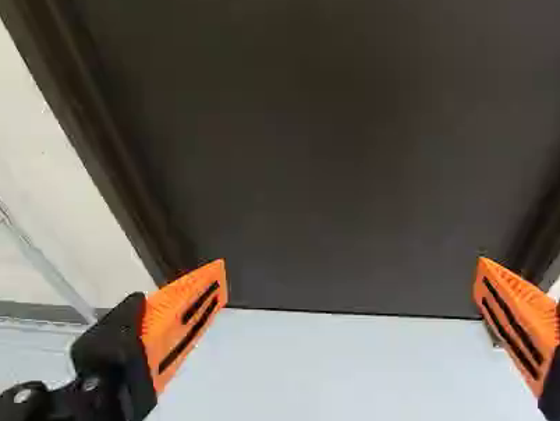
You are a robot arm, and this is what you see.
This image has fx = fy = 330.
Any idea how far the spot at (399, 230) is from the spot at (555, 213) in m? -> 0.344 metres
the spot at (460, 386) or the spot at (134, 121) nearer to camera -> the spot at (134, 121)
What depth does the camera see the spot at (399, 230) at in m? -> 0.786 metres
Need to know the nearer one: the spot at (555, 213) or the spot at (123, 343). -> the spot at (123, 343)
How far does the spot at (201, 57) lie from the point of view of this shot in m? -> 0.607 metres
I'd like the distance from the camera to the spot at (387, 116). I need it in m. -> 0.591 metres
